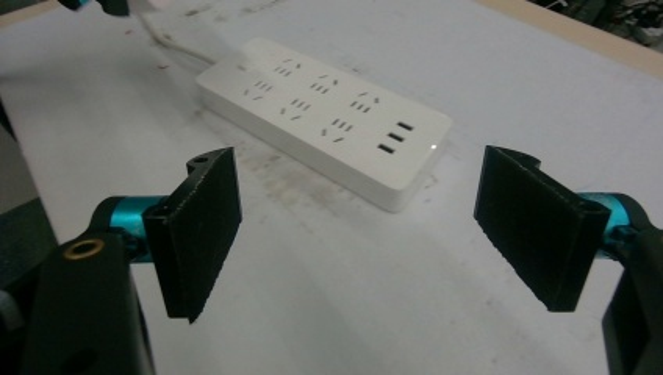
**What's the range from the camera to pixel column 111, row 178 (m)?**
0.278 m

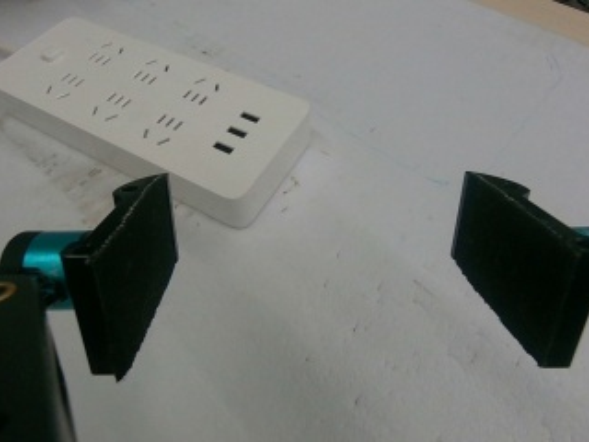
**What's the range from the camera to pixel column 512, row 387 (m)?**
0.185 m

